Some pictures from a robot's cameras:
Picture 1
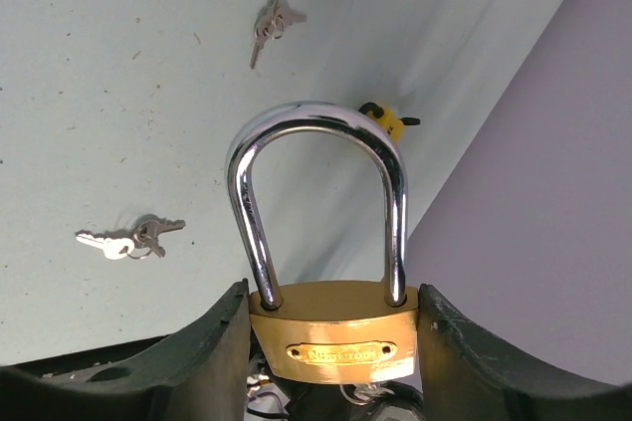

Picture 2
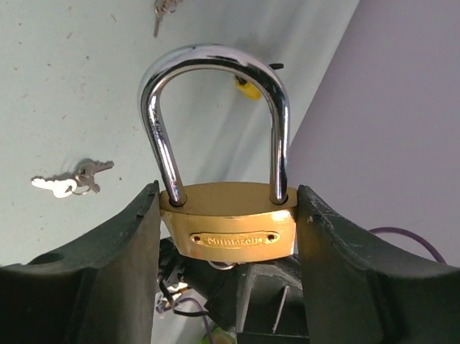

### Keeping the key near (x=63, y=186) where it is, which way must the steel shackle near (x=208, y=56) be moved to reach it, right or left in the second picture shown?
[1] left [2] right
[1]

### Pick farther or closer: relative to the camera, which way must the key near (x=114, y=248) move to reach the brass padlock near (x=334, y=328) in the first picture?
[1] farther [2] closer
[2]

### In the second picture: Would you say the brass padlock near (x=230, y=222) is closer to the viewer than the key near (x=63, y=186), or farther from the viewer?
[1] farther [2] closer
[2]

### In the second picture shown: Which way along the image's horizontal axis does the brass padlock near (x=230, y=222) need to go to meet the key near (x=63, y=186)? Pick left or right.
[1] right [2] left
[2]

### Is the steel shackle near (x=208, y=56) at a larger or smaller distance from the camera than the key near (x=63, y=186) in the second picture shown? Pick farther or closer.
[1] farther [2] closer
[2]

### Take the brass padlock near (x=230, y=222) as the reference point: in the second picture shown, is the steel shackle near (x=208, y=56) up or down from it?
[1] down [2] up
[2]

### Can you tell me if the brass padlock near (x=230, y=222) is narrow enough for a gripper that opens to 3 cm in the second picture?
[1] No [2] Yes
[1]

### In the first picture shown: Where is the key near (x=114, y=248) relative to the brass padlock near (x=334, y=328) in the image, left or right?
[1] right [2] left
[2]

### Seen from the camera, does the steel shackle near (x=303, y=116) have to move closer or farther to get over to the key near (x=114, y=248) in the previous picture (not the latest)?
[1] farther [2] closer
[1]

